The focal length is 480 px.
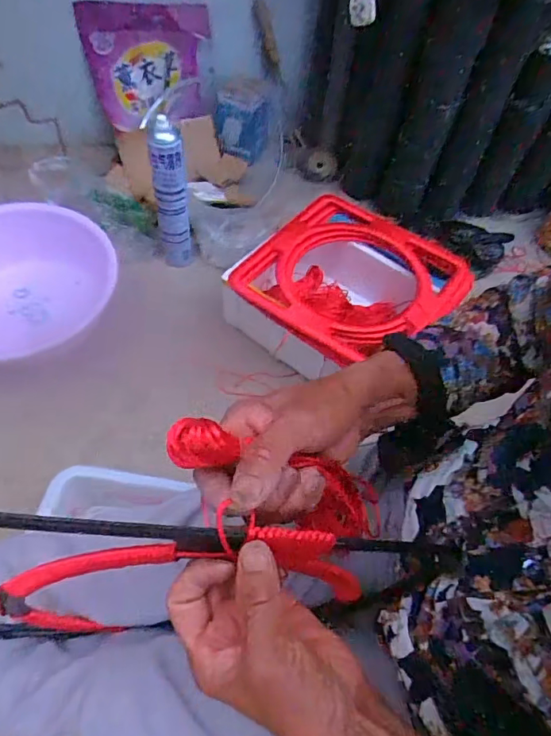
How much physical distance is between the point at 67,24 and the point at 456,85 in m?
0.904

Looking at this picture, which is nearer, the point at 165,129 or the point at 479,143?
the point at 165,129

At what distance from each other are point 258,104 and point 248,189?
0.684ft

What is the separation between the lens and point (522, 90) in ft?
3.402

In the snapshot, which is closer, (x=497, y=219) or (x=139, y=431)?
(x=139, y=431)

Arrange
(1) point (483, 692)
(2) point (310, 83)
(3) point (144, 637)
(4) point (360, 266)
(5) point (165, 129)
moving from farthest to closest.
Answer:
(2) point (310, 83), (4) point (360, 266), (5) point (165, 129), (3) point (144, 637), (1) point (483, 692)

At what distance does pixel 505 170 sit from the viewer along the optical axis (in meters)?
1.176

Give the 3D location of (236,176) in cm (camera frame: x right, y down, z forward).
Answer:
(-10.4, -52.0, 129.4)

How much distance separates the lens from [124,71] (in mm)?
1176

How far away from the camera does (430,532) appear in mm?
381

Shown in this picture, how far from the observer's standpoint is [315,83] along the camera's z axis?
1.174 metres

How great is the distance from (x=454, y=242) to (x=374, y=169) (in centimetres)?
30.6

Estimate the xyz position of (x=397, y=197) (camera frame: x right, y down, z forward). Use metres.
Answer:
(0.328, -0.459, 1.286)

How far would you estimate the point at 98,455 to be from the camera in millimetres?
857

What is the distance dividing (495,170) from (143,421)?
1022mm

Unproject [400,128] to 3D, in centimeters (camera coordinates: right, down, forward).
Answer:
(30.9, -59.2, 118.1)

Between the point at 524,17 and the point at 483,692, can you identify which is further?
the point at 524,17

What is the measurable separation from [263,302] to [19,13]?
0.898m

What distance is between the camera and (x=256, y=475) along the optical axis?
26.7 centimetres

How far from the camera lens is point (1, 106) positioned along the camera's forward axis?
3.579 feet

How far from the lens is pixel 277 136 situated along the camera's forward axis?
1.256 m

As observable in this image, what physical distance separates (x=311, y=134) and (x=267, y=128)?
0.384 feet

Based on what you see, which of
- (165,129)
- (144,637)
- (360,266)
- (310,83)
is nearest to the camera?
(144,637)
